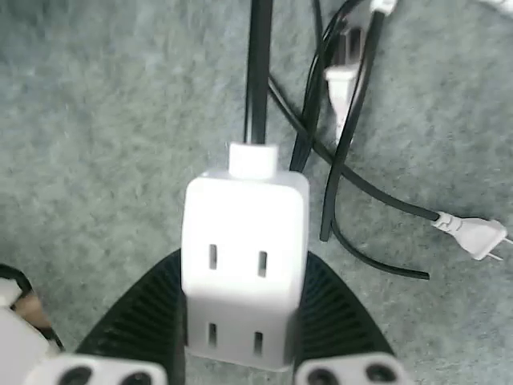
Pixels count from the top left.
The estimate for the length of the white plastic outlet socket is 7 cm.
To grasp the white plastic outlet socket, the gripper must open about 4 cm.
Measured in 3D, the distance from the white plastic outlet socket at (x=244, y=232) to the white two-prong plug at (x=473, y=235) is 17 cm.
